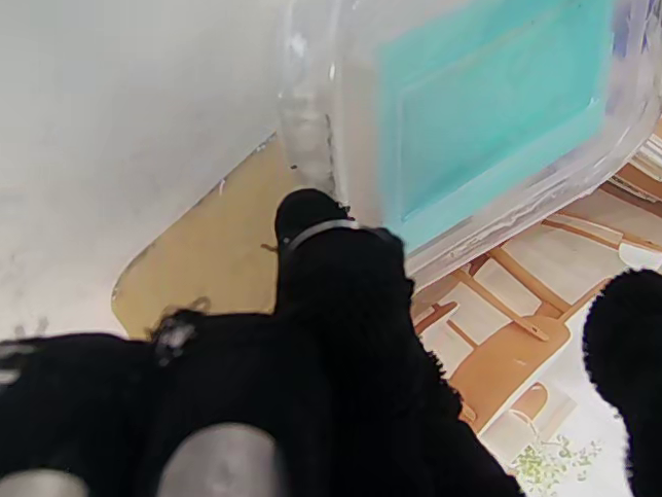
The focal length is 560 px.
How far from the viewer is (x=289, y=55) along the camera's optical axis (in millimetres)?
202

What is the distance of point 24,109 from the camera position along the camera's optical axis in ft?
0.486

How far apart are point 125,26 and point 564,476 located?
1.643 feet

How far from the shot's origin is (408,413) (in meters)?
0.087

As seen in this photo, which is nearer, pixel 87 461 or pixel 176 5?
pixel 87 461

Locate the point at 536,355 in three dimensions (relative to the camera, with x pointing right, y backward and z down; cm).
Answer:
(20.7, -55.3, 10.8)

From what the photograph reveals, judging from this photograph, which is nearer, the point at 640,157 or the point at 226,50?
the point at 226,50

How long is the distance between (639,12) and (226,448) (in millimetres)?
201

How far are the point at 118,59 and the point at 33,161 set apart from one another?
0.036 m

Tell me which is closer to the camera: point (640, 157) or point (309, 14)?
point (309, 14)

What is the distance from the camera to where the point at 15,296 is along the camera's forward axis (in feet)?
0.606

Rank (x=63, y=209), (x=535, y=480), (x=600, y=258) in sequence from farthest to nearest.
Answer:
1. (x=600, y=258)
2. (x=535, y=480)
3. (x=63, y=209)

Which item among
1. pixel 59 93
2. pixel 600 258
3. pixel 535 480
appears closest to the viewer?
pixel 59 93

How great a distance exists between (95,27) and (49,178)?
1.80 inches

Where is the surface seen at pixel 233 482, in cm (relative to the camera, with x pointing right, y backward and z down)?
(-1.1, -6.5, 2.7)

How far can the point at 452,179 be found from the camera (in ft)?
0.587

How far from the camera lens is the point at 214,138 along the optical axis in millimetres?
203

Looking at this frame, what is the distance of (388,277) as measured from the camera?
0.329 ft

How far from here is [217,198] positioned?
21.9 cm

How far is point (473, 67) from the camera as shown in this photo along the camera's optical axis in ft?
0.541

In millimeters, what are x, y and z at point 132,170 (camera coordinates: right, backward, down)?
(-63, -185, -25)

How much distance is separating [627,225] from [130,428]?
0.689 metres

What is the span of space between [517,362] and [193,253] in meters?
0.427
